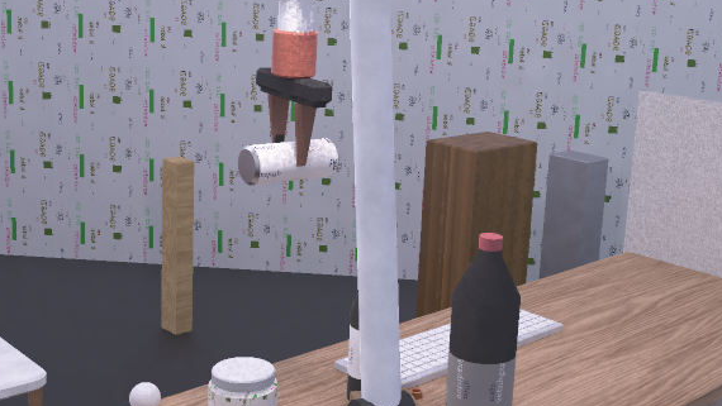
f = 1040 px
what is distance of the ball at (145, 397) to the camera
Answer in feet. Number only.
4.9

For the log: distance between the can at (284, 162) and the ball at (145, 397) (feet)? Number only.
1.3

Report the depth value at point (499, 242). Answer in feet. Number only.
4.3

